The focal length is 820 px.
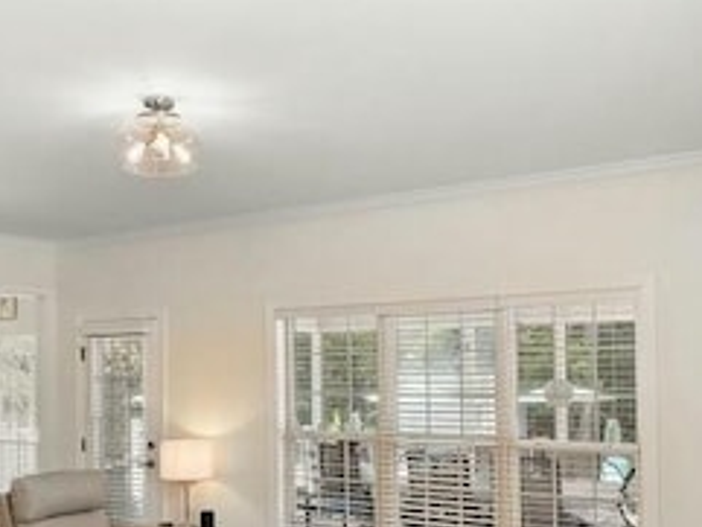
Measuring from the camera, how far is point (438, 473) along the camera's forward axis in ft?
15.3

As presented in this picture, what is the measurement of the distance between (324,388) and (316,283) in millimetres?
666

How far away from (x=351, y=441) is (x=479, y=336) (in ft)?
3.46

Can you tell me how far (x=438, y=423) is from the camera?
4682 mm

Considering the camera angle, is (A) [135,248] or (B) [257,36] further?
(A) [135,248]

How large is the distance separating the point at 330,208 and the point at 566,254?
4.88 ft

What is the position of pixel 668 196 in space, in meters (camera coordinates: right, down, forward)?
(1.57, -0.31, 4.20)

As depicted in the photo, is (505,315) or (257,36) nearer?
(257,36)

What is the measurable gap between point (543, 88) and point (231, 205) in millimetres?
2479

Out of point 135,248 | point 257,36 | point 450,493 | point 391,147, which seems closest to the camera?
point 257,36

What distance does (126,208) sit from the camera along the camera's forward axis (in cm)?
515

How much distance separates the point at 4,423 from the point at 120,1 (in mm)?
6890

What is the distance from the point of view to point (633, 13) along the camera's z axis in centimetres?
248

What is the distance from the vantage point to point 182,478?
17.1 feet

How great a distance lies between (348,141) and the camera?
3740 millimetres

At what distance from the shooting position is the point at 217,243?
5635 millimetres

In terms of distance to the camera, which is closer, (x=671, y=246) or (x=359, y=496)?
(x=671, y=246)

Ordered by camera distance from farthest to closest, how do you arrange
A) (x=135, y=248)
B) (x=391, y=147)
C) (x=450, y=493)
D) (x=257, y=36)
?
(x=135, y=248)
(x=450, y=493)
(x=391, y=147)
(x=257, y=36)

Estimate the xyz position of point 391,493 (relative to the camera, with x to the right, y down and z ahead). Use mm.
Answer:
(238, 1389, 4810)

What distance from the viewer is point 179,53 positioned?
2.68m

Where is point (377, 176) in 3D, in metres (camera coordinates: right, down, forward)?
(0.13, -0.44, 4.42)

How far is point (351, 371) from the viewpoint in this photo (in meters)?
5.05

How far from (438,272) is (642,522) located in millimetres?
1721
